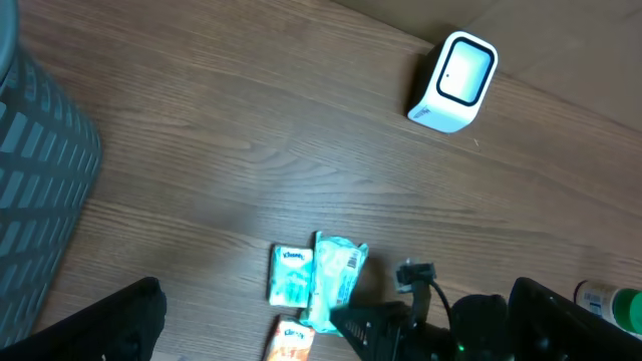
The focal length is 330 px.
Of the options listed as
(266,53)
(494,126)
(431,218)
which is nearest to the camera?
(266,53)

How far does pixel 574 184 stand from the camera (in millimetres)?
593

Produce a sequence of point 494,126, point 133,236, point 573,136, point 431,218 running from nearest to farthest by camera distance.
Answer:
point 133,236
point 431,218
point 494,126
point 573,136

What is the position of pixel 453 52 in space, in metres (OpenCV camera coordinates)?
(0.184, -0.180, 0.454)

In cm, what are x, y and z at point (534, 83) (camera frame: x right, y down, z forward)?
(38.2, -17.7, 58.3)

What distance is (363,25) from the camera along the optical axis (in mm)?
513

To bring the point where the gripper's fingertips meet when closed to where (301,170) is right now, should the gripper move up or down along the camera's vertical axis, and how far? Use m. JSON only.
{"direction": "up", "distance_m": 0.049}

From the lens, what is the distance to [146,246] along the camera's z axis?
0.40 metres

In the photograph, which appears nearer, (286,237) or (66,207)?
(66,207)

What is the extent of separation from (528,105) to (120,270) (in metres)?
0.69

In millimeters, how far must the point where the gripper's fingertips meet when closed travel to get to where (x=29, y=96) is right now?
250

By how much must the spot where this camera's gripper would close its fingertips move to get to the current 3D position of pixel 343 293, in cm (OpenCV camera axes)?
(2.9, 11.6, 33.9)

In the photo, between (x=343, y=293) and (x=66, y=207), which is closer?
(x=66, y=207)

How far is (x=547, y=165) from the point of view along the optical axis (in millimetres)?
582

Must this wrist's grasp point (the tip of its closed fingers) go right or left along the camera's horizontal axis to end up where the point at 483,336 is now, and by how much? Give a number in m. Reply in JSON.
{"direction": "right", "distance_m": 0.137}

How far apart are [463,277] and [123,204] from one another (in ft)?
1.64

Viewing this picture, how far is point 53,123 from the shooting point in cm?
25.9

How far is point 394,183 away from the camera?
1.642 feet

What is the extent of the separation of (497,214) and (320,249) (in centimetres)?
31.6

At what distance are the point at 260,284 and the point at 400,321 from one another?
0.19m

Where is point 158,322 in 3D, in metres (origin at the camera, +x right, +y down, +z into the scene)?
(-0.048, 0.041, 0.095)

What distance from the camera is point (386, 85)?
20.20 inches

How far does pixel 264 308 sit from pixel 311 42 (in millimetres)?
386

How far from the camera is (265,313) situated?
43.3cm

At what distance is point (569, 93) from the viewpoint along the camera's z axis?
58.5 cm

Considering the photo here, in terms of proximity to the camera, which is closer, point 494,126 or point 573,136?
point 494,126

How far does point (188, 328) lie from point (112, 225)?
0.16 metres
